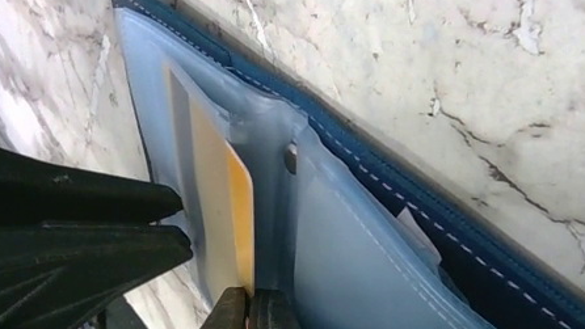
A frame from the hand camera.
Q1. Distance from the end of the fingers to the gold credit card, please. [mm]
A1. 31 millimetres

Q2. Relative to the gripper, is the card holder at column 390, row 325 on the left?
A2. No

